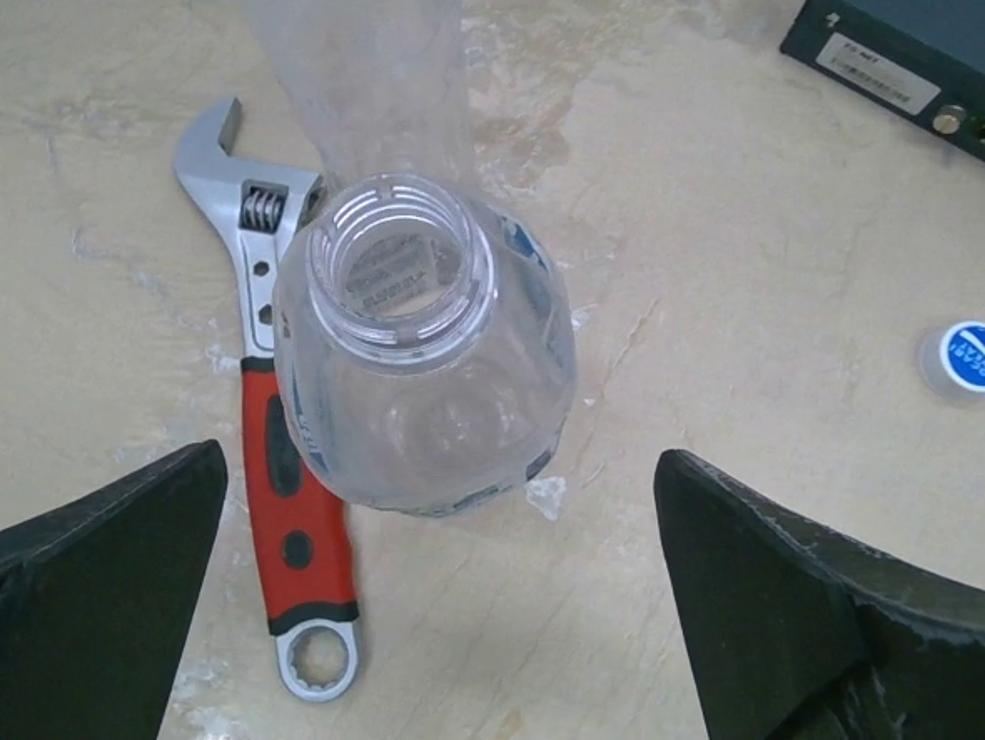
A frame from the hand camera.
To close the horizontal gap between the red handle and the gripper by moving only the gripper, should it be shifted left or right?
left

If the wrist turned the camera toward the red handle, would it be turning right or left?
left

From the camera's perspective, should a hand pushing the white bottle cap near <967, 351> sideways away from the gripper start on its left or right side?
left

Which direction in the picture, left or right, would the white bottle cap near <967, 351> travel if it were pushed directly away from the gripper?
right

